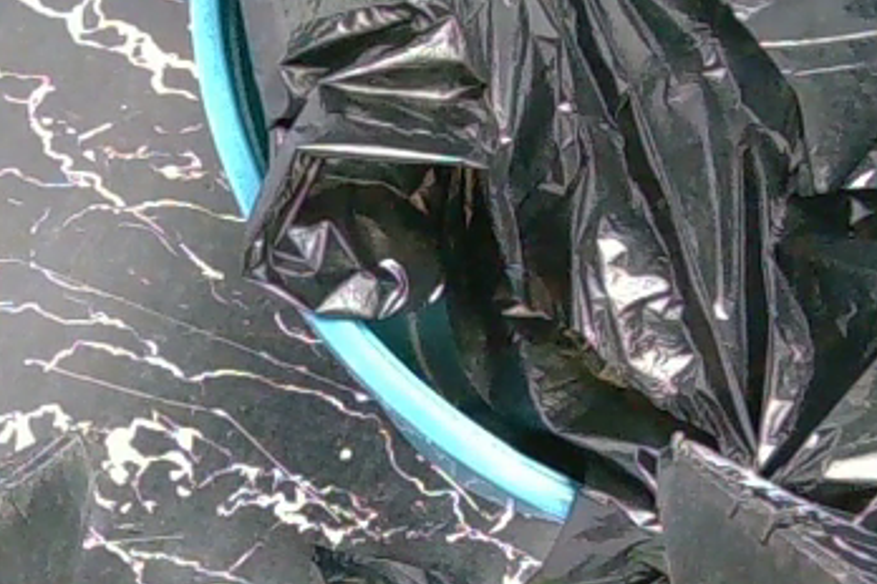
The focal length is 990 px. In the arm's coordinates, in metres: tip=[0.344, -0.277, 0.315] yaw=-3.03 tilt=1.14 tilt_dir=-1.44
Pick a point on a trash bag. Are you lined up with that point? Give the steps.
Trash bag: at (724, 64)
Where the gripper would land, going straight down: (391, 566)
Gap right in the image ≈ 0.071 m
Gap up in the image ≈ 0.089 m
Image right, in the arm's axes = (cos(yaw), sin(yaw)) = (cos(-3.03), sin(-3.03)) = (-0.994, -0.111)
Image up, in the arm's axes = (-sin(yaw), cos(yaw)) = (0.111, -0.994)
Move = gap right × image right + gap up × image up = 0.071 × (-0.994, -0.111) + 0.089 × (0.111, -0.994) = (-0.061, -0.096) m
Goal = tip + move = (0.344, -0.277) + (-0.061, -0.096) = (0.283, -0.373) m
Length of the move = √((-0.061)² + (-0.096)²) = 0.114 m
Lined up (within 0.02 m)? 0.114 ≥ 0.02, so no
